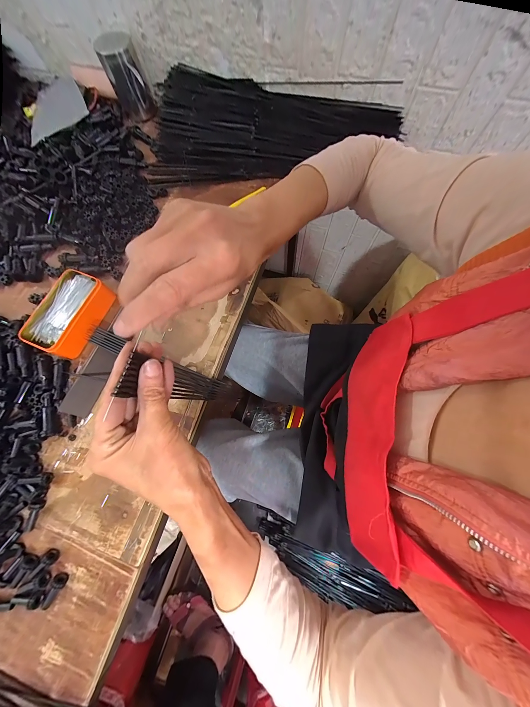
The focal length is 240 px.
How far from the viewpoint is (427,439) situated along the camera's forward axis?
20.8 centimetres

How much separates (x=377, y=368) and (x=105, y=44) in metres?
0.79

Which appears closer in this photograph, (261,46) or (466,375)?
(466,375)

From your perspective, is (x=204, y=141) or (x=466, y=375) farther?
(x=204, y=141)

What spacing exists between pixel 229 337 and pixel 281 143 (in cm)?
42.7

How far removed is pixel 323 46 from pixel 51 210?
1.917ft

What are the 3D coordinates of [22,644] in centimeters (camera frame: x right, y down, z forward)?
(-30.8, 36.9, 30.3)

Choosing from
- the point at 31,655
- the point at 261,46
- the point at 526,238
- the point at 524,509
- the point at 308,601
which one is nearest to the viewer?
the point at 524,509

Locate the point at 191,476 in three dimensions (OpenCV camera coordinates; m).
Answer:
(-0.058, 0.096, 0.187)

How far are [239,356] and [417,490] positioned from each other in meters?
0.36

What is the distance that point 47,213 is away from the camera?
0.48 metres

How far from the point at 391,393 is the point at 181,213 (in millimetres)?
225

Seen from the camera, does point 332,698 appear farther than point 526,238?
Yes

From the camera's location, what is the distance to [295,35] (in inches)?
16.30

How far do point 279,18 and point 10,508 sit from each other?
2.866ft

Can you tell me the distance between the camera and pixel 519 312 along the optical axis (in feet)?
0.53

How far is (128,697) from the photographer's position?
21.64 inches

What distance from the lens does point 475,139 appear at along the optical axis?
49.6 cm

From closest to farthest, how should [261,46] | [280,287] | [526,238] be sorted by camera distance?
[526,238] → [261,46] → [280,287]

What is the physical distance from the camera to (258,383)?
0.53 metres

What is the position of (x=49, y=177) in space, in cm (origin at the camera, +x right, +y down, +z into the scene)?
(-43.9, -35.8, 48.7)

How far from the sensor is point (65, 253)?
0.47 m

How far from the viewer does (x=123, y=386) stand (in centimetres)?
18.4
